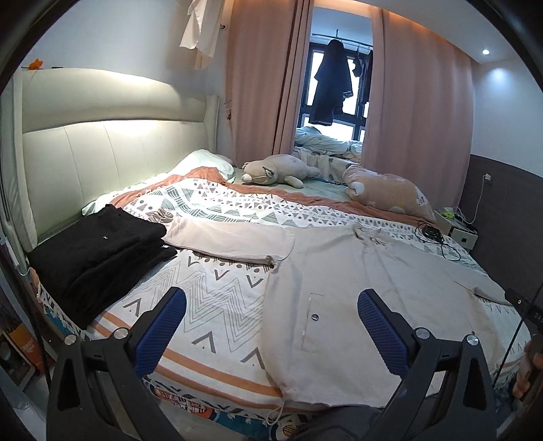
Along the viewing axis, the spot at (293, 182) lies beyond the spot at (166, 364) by 1110 mm.
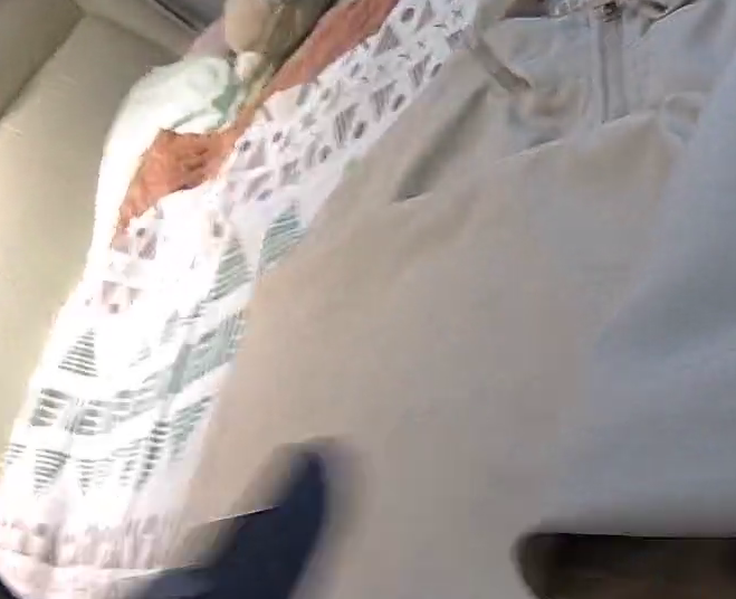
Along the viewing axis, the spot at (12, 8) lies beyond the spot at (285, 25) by 404 mm.
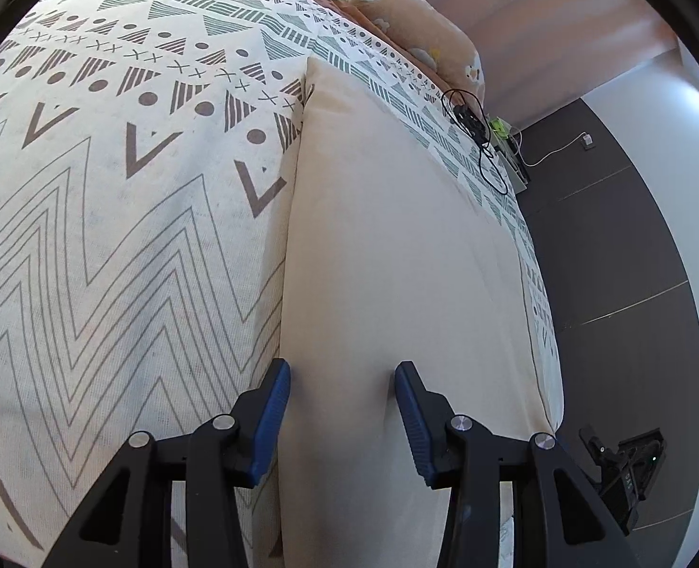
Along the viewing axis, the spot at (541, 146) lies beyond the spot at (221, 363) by 1259 mm.
